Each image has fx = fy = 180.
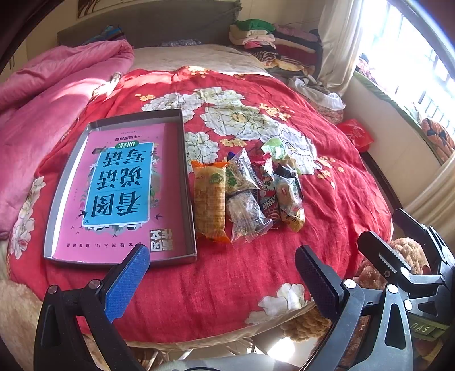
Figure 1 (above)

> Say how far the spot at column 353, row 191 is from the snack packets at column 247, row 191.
Roughly 10.3 inches.
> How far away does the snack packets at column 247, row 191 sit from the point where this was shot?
Roughly 9.2 inches.
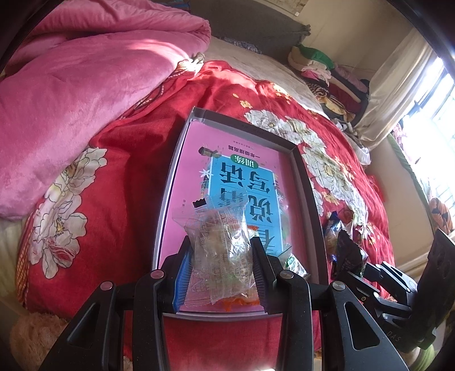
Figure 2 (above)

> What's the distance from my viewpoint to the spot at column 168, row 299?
Roughly 2.6 inches.
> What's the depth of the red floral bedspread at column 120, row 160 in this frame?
Roughly 8.6 inches.
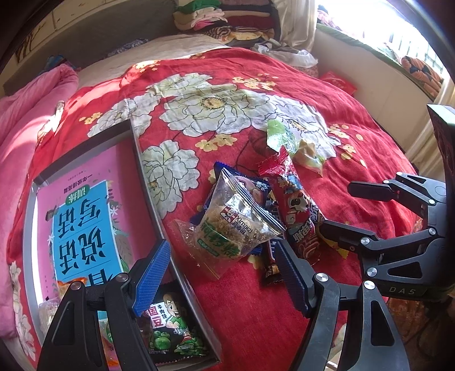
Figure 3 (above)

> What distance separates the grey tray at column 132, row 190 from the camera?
Roughly 7.2 inches.
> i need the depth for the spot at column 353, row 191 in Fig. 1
Roughly 12.1 inches.
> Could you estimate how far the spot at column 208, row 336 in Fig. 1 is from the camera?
Roughly 6.7 inches.
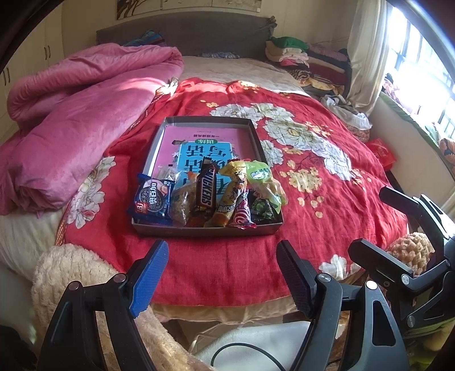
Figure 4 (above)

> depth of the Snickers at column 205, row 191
Roughly 9.4 inches.
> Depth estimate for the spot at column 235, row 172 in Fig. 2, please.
Roughly 10.6 inches.
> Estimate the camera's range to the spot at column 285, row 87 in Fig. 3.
Roughly 11.8 inches.
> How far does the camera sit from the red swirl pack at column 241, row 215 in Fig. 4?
Roughly 9.2 inches.
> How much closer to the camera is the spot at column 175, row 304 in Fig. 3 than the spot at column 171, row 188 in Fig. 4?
5.6 inches.
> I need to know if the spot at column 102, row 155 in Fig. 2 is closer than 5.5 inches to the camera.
No.
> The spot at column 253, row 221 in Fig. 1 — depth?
Roughly 8.0 inches.
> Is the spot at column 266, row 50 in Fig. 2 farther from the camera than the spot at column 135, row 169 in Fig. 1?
Yes.
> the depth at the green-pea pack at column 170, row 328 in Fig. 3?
Roughly 3.6 inches.
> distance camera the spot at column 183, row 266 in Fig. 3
Roughly 5.8 inches.
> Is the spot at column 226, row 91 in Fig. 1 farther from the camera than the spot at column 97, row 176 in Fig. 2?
Yes.
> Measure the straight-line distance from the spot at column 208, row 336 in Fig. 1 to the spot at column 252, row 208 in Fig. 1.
Roughly 6.9 inches.
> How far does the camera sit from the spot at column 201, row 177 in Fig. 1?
Roughly 8.2 inches.
